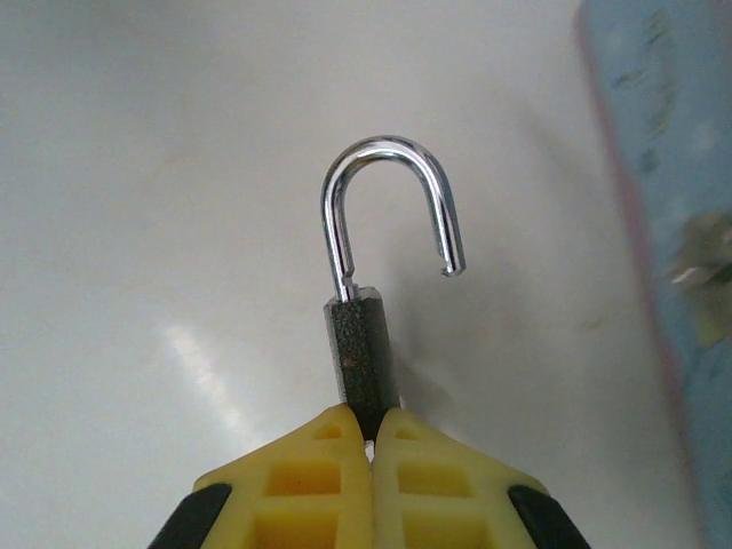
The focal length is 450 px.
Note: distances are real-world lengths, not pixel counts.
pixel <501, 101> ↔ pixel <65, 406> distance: 17.9 cm
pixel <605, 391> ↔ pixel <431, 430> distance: 6.4 cm
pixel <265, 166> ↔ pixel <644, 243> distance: 11.3 cm
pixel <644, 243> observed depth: 12.0 cm
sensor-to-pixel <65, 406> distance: 15.9 cm
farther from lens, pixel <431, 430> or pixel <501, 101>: pixel <501, 101>
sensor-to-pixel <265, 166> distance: 14.6 cm
